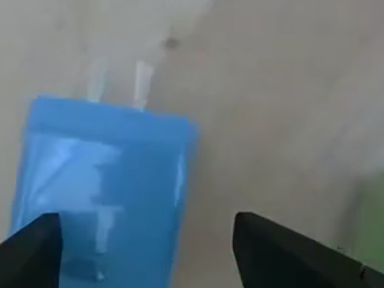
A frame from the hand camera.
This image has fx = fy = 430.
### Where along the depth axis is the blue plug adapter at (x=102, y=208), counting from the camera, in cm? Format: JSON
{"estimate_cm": 11.5}

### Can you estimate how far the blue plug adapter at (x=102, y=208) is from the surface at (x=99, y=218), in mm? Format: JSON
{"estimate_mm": 3}

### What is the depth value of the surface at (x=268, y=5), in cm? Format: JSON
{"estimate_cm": 15.6}

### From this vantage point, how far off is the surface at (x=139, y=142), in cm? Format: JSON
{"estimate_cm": 11.8}

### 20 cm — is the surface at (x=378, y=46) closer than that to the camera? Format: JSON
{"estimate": true}

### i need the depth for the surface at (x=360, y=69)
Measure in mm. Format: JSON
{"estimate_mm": 158}

